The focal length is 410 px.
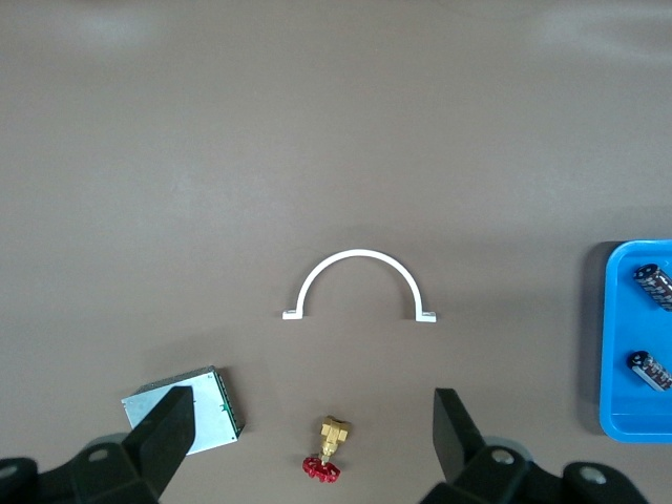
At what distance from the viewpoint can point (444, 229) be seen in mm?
535

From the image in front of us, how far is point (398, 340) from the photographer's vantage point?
0.549 metres

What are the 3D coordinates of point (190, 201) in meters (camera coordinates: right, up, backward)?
(-0.198, 0.074, -0.541)

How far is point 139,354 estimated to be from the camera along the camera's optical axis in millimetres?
561

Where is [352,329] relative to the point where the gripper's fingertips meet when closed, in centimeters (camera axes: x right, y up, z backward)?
(2.8, -3.6, -38.5)

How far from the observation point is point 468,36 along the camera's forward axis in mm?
514

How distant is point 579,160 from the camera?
20.58 inches

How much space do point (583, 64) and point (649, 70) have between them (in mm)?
83

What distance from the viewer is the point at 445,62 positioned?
0.517 metres

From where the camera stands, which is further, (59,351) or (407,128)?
(59,351)

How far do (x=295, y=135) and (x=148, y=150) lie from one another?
0.197 m

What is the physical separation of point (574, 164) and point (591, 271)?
0.468 ft

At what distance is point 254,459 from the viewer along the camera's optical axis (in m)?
0.569

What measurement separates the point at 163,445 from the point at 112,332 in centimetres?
50.7

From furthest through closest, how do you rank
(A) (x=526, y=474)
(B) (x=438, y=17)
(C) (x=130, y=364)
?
(C) (x=130, y=364) > (B) (x=438, y=17) > (A) (x=526, y=474)

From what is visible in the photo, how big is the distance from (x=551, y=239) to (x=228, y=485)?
560 mm

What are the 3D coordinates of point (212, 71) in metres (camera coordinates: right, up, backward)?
(-0.165, 0.240, -0.526)

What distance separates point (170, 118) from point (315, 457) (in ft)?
1.643

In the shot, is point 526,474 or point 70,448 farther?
point 70,448

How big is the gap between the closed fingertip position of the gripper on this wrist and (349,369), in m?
0.401

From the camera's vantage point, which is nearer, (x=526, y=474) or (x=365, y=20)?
(x=526, y=474)

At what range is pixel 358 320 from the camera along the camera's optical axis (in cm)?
54.8

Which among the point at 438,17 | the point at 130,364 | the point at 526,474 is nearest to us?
the point at 526,474

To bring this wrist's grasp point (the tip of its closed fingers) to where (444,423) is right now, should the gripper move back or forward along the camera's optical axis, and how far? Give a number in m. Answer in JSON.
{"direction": "back", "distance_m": 0.029}

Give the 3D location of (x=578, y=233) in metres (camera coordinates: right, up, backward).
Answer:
(0.313, 0.030, -0.531)

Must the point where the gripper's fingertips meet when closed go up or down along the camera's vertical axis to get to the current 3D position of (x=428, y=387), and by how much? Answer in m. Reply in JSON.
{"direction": "down", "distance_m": 0.117}

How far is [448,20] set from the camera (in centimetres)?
51.3
